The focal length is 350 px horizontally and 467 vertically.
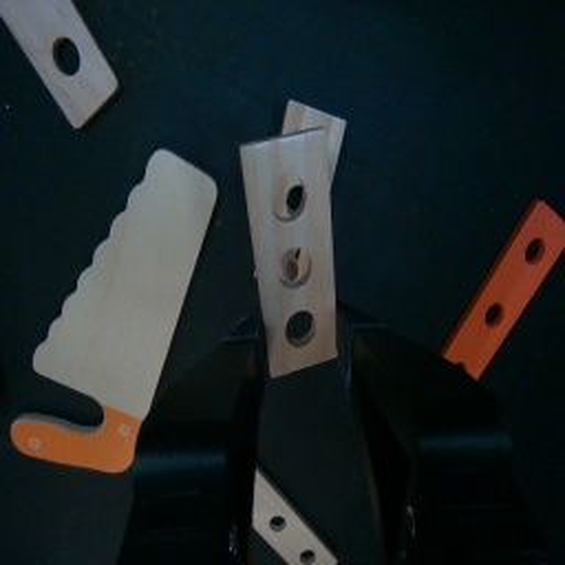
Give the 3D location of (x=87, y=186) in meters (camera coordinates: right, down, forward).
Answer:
(-0.103, -0.037, 0.180)

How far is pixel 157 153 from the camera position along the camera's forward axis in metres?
0.175

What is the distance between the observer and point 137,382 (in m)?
0.208

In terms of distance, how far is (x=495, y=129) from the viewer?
18.8 centimetres

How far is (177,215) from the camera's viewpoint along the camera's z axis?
0.183m

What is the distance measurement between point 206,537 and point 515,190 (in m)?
0.214

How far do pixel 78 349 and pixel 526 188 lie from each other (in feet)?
0.884

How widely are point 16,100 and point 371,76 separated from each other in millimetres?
175

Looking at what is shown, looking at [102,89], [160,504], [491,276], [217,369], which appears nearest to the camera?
[160,504]

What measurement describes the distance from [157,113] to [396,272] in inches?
5.77

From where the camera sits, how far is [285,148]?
0.367ft

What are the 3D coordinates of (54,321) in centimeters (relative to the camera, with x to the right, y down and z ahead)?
(-13.2, 1.7, 19.7)

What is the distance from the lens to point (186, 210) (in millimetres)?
183

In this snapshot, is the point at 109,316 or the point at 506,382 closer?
the point at 109,316

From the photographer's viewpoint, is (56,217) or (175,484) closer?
(175,484)

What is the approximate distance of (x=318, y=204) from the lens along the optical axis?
119 mm

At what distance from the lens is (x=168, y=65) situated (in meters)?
0.168

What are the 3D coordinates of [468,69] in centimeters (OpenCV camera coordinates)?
(9.6, -8.3, 17.9)

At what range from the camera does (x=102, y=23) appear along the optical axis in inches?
6.32

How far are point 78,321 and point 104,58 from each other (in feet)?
0.349

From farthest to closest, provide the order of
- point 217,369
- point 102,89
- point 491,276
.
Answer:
point 491,276 → point 102,89 → point 217,369

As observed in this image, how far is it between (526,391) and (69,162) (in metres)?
0.303

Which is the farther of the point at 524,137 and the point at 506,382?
the point at 506,382
